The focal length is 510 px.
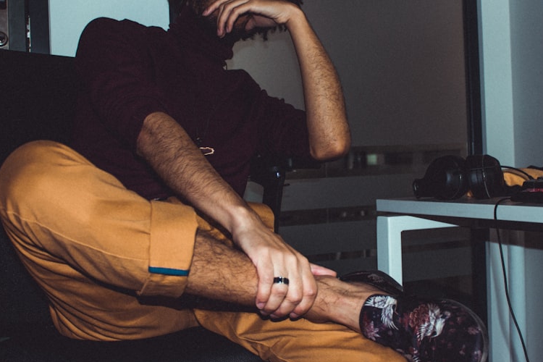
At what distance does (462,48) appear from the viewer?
2.08 m

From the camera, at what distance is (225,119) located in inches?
51.4

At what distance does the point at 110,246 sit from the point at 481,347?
512 mm

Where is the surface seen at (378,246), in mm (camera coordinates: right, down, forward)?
(254, 156, 1217)

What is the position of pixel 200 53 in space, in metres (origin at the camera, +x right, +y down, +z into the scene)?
(-0.18, -0.32, 1.32)

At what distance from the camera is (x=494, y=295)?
197 centimetres

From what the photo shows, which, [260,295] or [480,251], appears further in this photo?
[480,251]

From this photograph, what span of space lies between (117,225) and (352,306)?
371 mm

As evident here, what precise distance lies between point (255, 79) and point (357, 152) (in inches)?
18.2

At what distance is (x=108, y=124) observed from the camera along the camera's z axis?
1.02m

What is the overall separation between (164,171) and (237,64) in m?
0.96

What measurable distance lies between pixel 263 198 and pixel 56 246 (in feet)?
1.80

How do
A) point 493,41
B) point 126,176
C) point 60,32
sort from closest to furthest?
1. point 126,176
2. point 60,32
3. point 493,41

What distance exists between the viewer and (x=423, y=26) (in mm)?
2007

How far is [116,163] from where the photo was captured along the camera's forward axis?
44.0 inches

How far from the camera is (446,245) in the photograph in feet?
6.64

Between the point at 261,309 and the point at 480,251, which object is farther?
the point at 480,251

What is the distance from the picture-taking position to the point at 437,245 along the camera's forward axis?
202 centimetres

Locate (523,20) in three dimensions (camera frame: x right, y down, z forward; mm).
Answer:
(918, -585, 1867)

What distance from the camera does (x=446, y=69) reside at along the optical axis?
2048 mm

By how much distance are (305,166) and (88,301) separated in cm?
52

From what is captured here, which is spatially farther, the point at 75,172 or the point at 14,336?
the point at 14,336

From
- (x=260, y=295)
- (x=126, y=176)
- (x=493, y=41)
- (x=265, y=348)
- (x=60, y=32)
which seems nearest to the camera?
(x=260, y=295)
